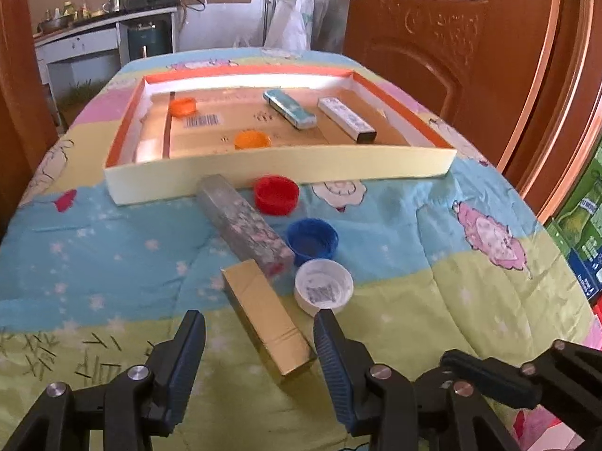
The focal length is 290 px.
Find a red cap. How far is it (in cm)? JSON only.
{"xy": [275, 194], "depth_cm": 19.6}
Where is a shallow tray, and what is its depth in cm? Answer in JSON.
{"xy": [278, 170], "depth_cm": 19.9}
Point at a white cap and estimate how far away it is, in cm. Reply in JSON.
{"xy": [323, 284], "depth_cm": 14.6}
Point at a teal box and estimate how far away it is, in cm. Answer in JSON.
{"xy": [290, 109], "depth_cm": 27.2}
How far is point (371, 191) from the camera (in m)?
0.213
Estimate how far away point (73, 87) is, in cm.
147.5
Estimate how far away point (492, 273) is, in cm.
16.5
